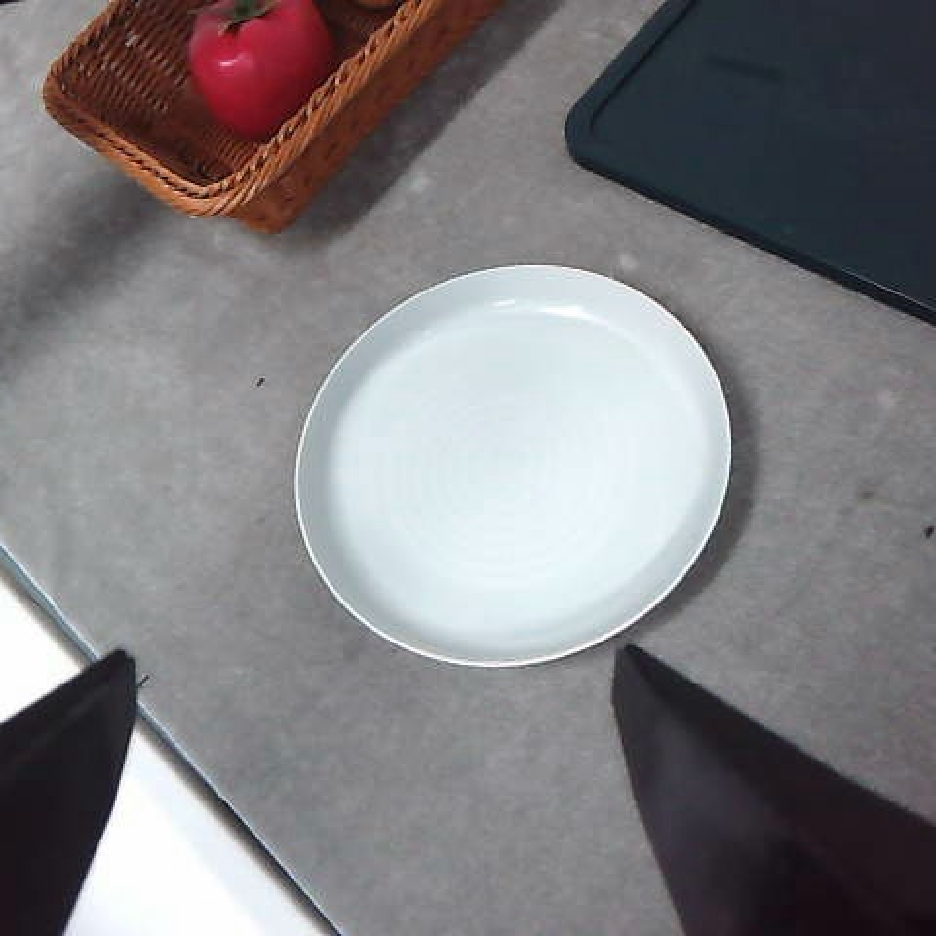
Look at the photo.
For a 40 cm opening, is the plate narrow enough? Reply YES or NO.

YES.

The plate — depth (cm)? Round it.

38 cm.

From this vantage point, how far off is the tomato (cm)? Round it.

45 cm.

